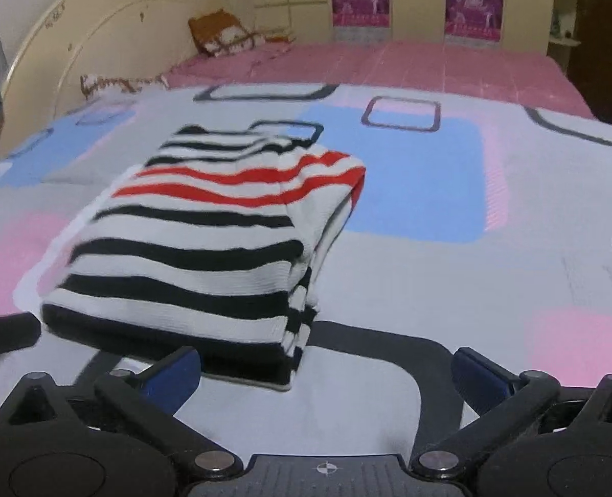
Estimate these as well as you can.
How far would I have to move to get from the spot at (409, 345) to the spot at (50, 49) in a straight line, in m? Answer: 1.453 metres.
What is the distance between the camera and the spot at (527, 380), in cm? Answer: 8.2 centimetres.
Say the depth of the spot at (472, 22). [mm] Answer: 2036 millimetres.
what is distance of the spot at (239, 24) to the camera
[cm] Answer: 189.4 centimetres.
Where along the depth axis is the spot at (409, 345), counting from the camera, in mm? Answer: 240 millimetres.
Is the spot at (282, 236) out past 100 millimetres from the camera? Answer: Yes.
